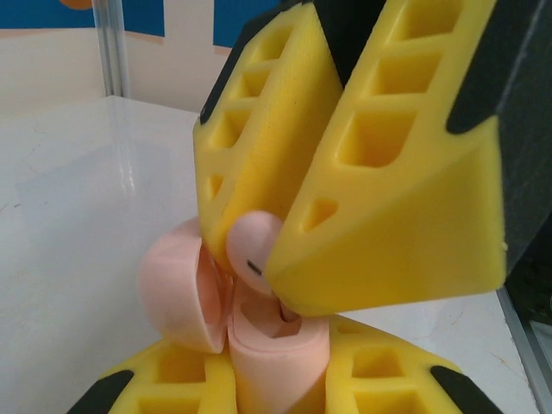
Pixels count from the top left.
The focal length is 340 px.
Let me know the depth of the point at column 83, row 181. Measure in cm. About 40.5cm
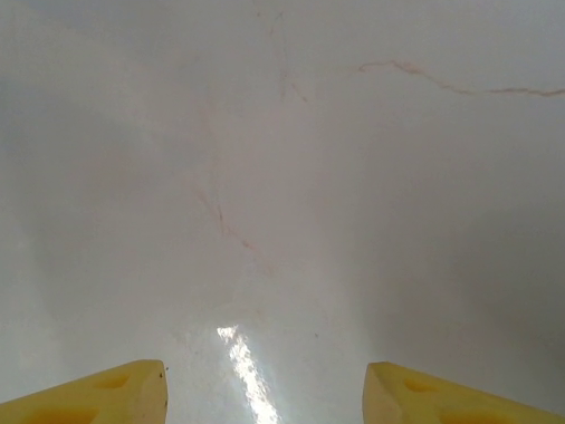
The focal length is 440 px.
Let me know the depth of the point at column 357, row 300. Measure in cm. About 12.6cm
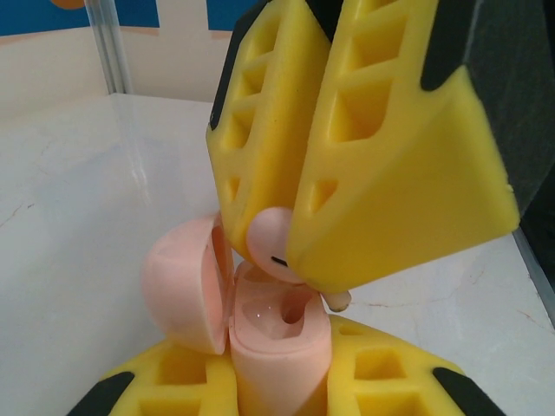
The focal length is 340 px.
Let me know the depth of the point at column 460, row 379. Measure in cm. About 6.1cm
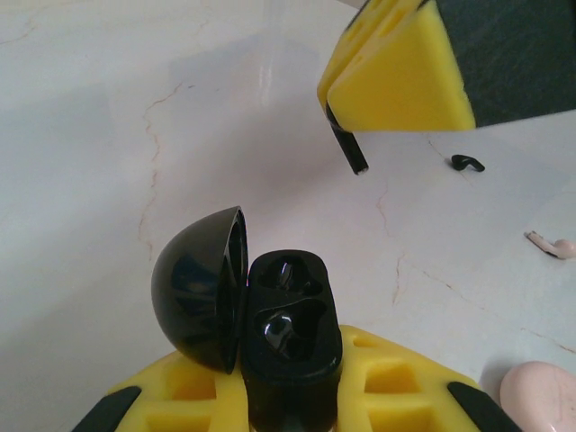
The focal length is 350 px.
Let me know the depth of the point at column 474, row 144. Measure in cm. About 36.1cm
